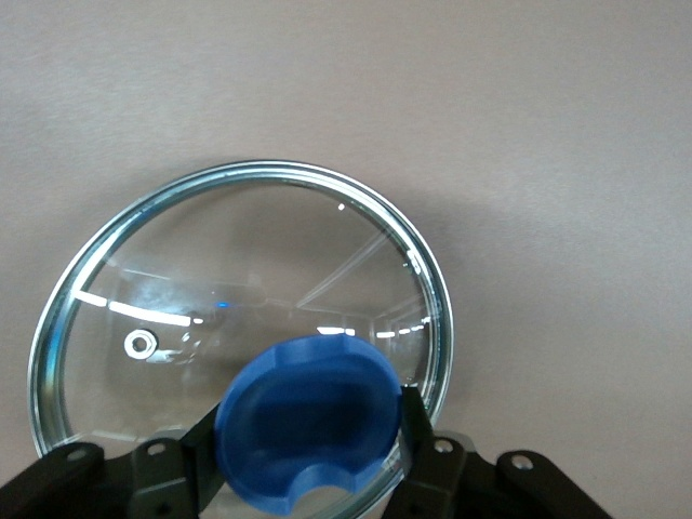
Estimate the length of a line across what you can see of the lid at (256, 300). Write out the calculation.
Actual size ≈ 17.0 cm
Endpoints: (39, 325), (441, 279)
Size in pixels = √((441 − 39)² + (325 − 279)²) = 405 px
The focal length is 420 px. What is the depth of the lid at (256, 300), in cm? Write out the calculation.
Depth = focal length × actual size ÷ size in pixels = 420 × 17.0 ÷ 405 = 17.6 cm
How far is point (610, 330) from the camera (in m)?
0.237
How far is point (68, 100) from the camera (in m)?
0.163
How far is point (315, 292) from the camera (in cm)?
18.8
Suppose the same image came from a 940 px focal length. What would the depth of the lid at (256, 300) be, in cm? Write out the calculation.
Depth = focal length × actual size ÷ size in pixels = 940 × 17.0 ÷ 405 = 39.5 cm
